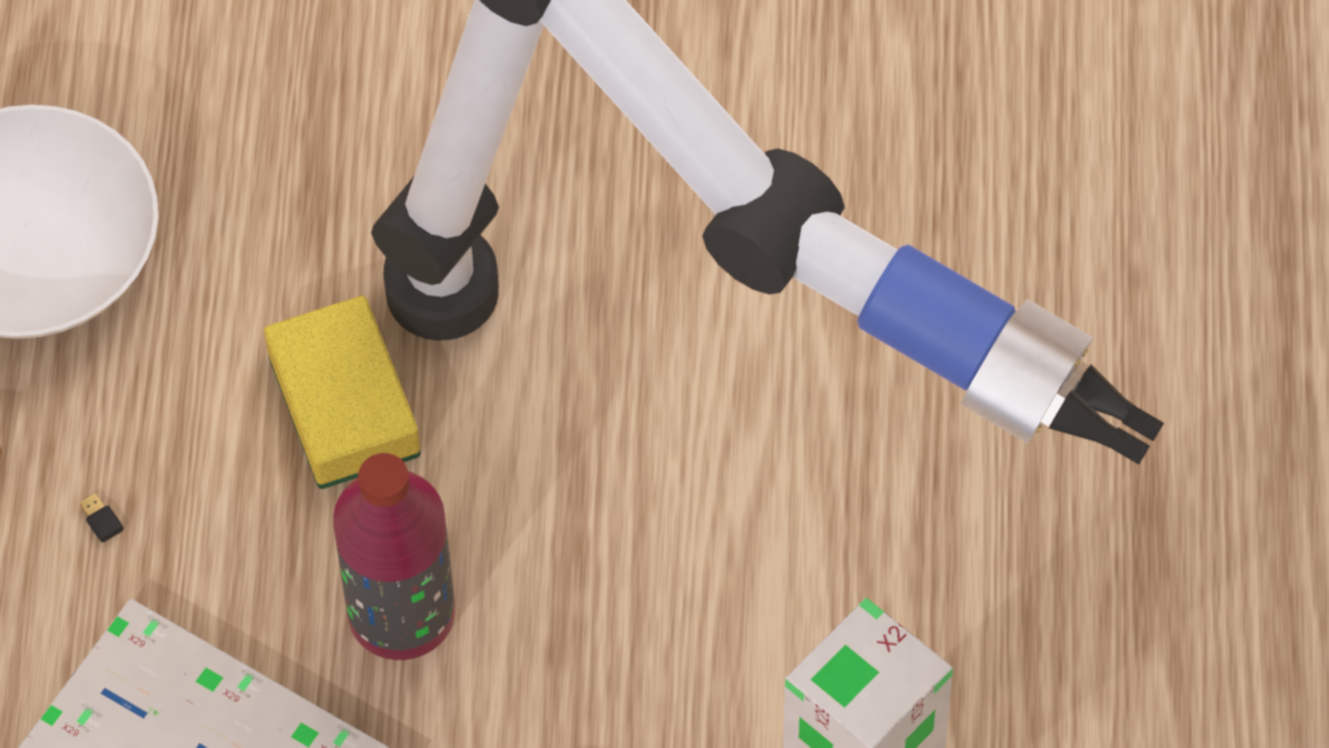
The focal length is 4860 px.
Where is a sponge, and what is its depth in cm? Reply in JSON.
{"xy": [341, 389], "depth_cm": 311.1}
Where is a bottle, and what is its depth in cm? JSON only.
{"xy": [394, 560], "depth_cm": 294.3}
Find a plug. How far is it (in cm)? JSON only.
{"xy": [101, 518], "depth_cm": 310.2}
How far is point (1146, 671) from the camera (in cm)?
305.1
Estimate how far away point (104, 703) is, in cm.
302.5
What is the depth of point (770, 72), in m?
3.266
